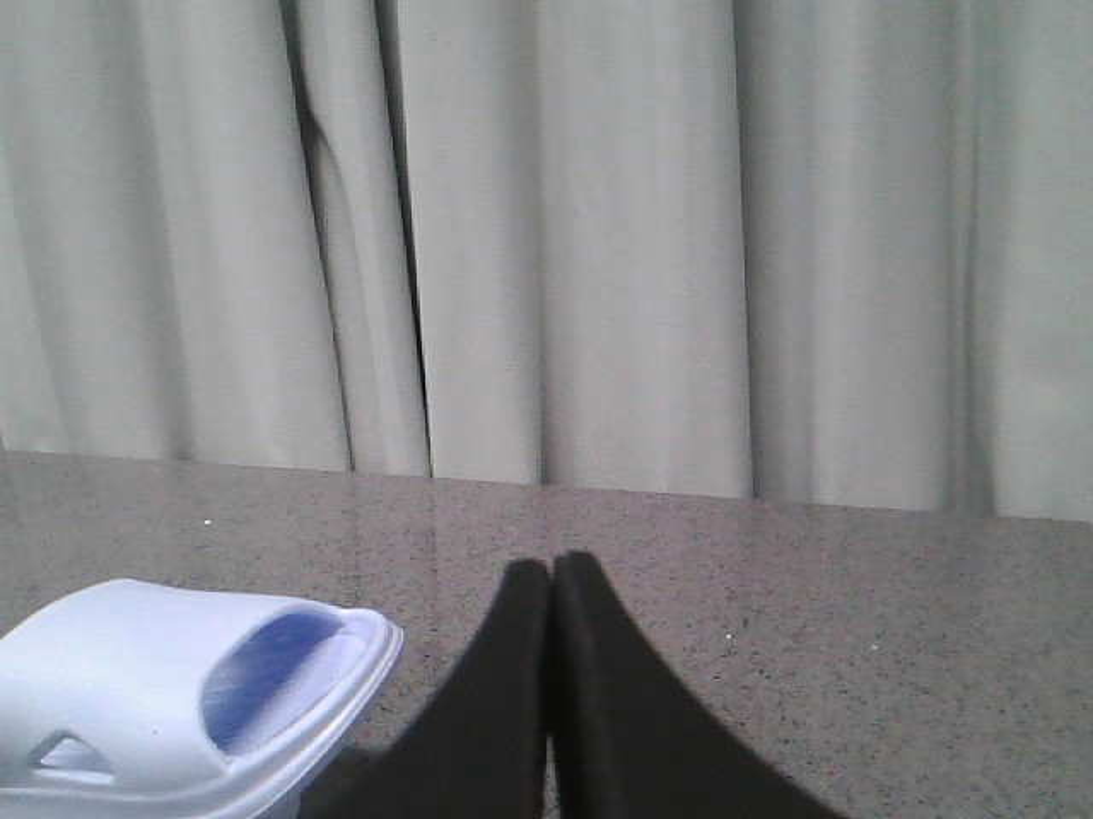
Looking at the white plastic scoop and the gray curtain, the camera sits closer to the white plastic scoop.
